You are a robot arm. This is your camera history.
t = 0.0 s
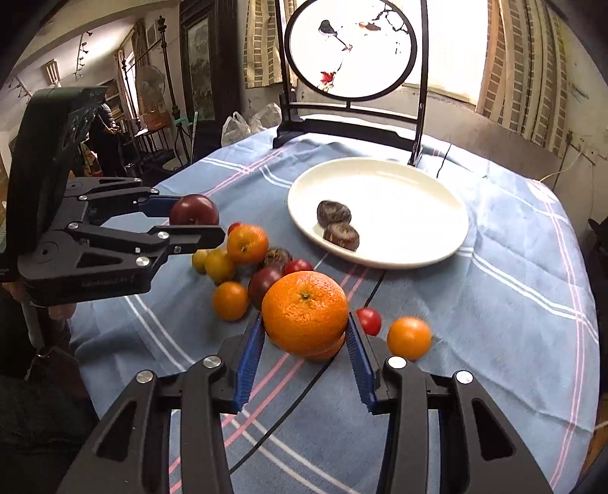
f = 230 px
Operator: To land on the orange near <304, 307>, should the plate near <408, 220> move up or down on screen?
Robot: down
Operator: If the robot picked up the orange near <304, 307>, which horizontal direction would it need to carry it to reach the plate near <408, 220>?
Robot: right
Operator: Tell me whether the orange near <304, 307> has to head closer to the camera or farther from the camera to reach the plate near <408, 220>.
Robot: farther
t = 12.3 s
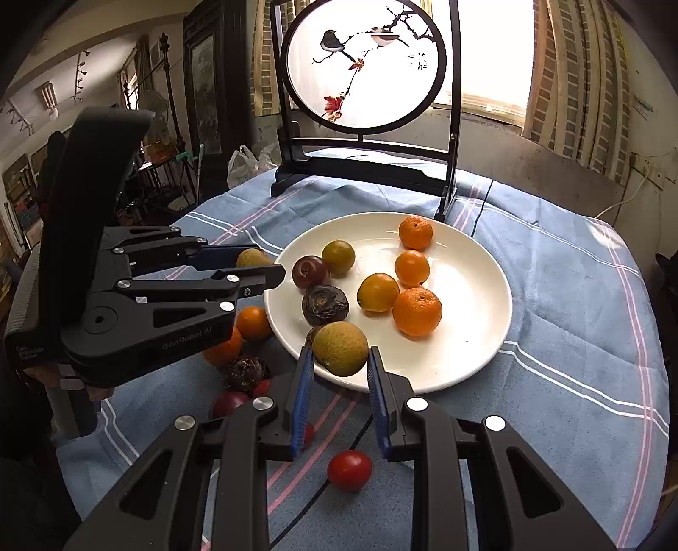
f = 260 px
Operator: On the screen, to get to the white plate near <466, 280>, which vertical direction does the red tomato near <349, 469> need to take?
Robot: up
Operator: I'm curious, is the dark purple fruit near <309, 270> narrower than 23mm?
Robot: no
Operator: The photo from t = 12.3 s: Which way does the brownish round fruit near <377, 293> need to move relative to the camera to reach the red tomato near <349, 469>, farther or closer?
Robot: closer
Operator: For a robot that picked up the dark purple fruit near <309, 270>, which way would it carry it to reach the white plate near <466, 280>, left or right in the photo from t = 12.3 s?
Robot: right
